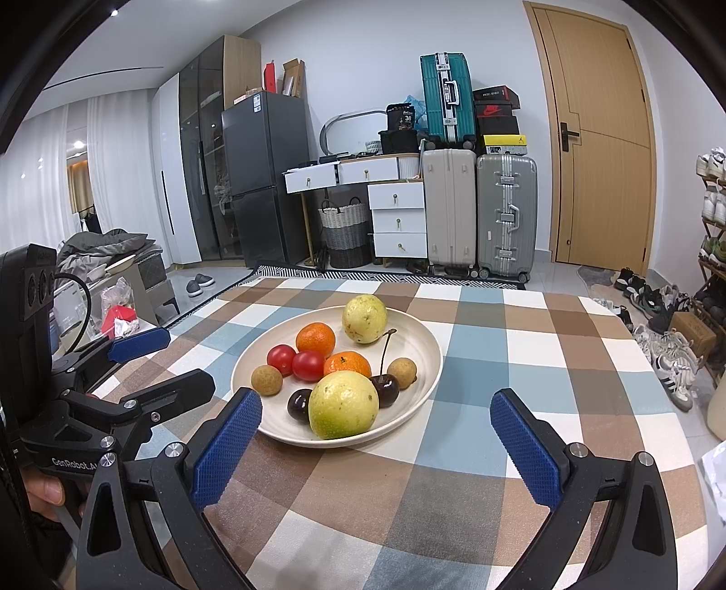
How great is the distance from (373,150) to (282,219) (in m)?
0.951

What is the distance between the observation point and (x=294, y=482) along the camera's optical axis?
17.9 centimetres

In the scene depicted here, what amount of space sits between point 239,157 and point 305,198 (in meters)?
0.793

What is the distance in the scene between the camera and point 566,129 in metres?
1.598

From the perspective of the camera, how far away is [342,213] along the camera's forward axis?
2.104 metres

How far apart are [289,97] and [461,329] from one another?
2.709 m

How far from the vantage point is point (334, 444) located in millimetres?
181

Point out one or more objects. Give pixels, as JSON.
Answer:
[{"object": "shoe rack", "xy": [713, 218]}]

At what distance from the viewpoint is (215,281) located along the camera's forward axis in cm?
251.7

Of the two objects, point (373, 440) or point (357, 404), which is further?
point (373, 440)

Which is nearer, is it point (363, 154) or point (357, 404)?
point (357, 404)

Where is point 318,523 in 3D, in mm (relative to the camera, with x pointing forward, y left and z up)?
(148, 39, -144)

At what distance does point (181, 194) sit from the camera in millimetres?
2727

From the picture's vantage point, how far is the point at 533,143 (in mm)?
1797

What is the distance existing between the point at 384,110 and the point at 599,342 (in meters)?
2.512

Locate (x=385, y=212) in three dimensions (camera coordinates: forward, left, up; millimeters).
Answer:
(1969, -70, 751)

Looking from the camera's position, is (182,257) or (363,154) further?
(182,257)

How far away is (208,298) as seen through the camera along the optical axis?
84.07 inches
